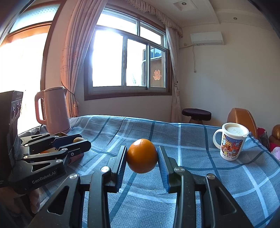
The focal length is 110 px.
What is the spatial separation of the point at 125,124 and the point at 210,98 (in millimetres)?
2209

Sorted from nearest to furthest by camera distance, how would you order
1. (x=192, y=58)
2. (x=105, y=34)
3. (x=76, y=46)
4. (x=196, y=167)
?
(x=196, y=167) → (x=76, y=46) → (x=105, y=34) → (x=192, y=58)

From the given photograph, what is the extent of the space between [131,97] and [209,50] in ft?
6.702

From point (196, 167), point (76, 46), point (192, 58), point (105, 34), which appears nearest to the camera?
point (196, 167)

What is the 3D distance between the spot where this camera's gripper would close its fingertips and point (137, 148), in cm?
2.2

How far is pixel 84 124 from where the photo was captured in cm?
47.4

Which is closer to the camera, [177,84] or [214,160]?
[214,160]

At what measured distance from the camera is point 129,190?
0.181 metres

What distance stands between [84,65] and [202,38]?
2.391m

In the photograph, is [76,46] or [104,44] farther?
[104,44]

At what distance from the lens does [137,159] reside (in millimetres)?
103

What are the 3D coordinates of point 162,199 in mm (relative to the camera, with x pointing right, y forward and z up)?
(38, 156, -143)

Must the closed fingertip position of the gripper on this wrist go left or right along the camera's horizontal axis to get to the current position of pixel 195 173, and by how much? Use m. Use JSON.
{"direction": "right", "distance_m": 0.129}

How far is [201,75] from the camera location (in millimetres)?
1964

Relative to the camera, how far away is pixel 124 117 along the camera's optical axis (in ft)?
1.553

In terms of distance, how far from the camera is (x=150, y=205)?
0.144 metres

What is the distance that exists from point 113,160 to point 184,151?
28.0 centimetres

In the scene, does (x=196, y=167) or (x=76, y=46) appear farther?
(x=76, y=46)

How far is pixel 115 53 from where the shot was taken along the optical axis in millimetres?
1334

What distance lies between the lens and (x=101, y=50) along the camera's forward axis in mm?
1163

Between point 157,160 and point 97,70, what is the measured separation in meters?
1.449

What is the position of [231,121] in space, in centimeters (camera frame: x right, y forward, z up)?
(117.6, 102.9, -0.5)

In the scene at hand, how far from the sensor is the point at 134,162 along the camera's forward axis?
104 mm

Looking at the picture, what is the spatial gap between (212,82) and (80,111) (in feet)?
7.998

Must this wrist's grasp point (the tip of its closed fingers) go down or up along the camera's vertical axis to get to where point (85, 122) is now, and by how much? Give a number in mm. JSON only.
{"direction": "up", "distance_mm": 28}

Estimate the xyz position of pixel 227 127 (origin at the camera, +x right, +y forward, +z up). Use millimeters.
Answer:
(276, 261, -21)

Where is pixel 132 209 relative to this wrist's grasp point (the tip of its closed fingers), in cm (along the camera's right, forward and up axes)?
(-1.6, 0.7, -11.4)
